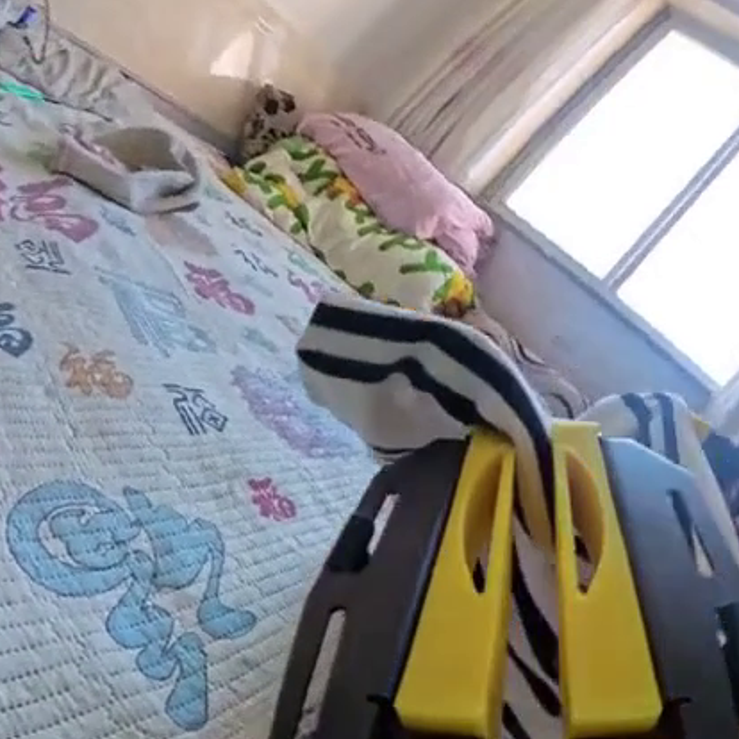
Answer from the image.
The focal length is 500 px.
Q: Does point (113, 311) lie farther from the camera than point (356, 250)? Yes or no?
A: no
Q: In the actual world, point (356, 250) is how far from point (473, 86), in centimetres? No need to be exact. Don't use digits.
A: one hundred eighteen centimetres
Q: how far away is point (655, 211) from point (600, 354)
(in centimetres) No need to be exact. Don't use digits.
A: seventy-eight centimetres
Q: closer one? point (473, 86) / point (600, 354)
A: point (600, 354)
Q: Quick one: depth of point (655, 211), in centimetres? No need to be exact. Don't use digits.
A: one hundred ninety-three centimetres
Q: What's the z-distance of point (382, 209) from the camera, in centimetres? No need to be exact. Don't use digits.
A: one hundred seventy-six centimetres
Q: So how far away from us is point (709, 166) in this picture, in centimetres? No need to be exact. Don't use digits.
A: one hundred seventy-nine centimetres
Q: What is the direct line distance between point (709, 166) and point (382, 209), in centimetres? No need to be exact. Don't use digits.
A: one hundred forty-eight centimetres
